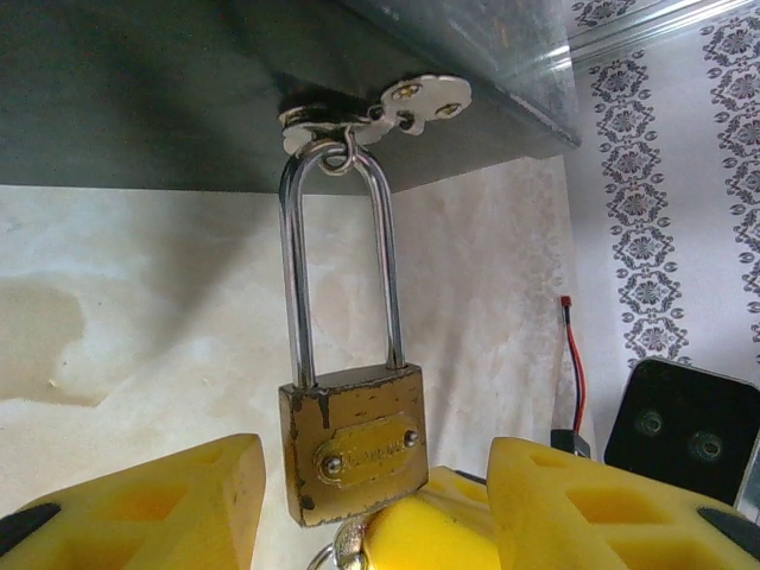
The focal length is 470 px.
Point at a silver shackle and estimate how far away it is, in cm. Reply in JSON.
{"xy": [321, 151], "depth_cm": 9.3}
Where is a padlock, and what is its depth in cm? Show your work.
Position in the image: (354, 445)
Endpoints: (332, 140), (359, 513)
Size in pixels = √((359 - 332)² + (513 - 140)²) = 374 px
True size ≈ 7.3 cm
Depth = focal length × true size / size in pixels = 470 × 7.3 / 374 = 9.2 cm
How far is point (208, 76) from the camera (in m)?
0.07
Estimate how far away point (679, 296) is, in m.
0.58
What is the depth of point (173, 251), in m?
0.12
